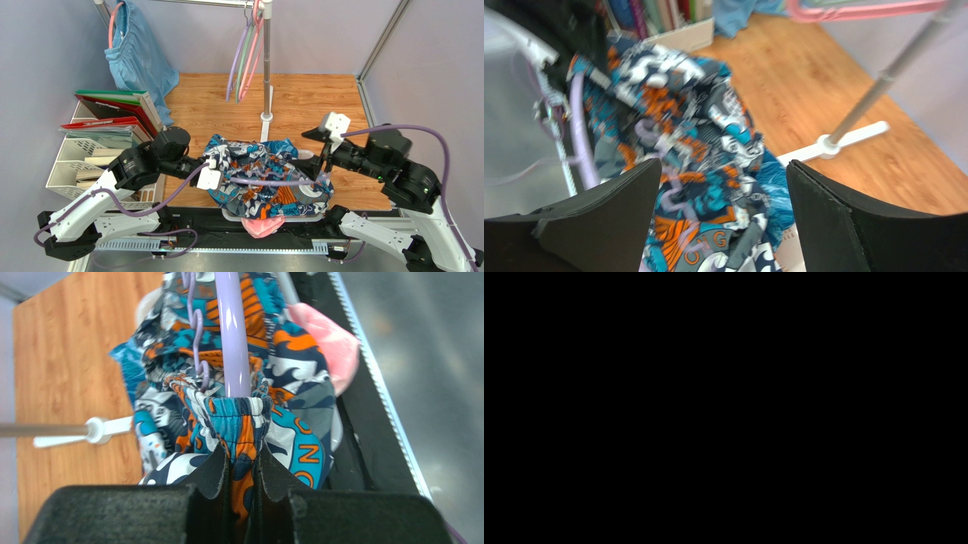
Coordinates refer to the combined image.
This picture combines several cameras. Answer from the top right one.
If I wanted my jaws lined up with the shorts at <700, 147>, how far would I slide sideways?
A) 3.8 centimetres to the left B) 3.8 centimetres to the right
A)

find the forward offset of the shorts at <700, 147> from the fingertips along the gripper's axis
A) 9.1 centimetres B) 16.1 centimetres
B)

